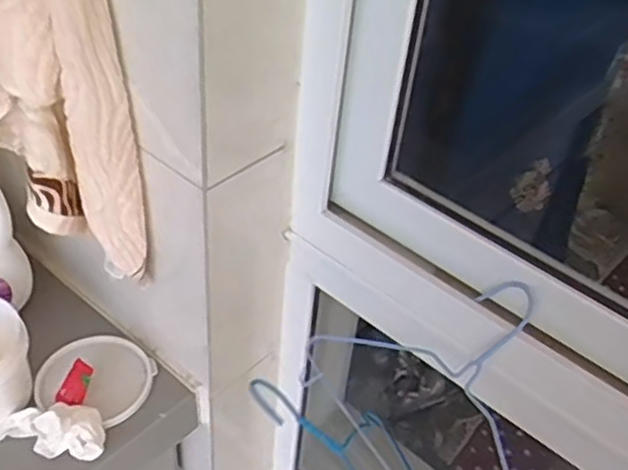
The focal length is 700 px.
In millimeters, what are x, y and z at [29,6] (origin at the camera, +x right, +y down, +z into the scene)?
(-210, -168, 519)

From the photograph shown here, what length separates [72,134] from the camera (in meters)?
0.575

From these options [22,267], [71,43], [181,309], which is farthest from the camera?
[22,267]

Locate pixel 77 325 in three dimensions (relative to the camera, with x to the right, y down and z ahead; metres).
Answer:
(-0.296, 0.113, 0.863)

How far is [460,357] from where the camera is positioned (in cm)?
63.0

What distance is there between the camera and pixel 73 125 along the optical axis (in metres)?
0.570

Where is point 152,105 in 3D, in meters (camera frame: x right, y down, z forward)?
(-0.134, -0.107, 0.581)

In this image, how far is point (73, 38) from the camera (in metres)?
0.531

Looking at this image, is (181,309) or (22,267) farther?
(22,267)

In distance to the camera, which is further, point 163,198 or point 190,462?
point 190,462

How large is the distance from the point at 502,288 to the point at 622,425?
143mm

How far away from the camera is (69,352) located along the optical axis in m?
0.777

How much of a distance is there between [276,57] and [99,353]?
0.399m

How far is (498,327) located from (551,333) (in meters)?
0.044

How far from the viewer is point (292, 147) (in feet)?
2.128

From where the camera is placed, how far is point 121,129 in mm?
595

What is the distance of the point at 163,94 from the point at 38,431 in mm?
372

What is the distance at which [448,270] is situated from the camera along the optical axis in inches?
25.08

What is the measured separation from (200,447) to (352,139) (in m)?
0.470

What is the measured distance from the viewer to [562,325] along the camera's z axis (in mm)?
573

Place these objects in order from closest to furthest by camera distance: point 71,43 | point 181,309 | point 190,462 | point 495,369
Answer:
point 71,43, point 495,369, point 181,309, point 190,462

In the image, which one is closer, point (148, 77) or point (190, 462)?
point (148, 77)

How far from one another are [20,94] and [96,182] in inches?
3.76
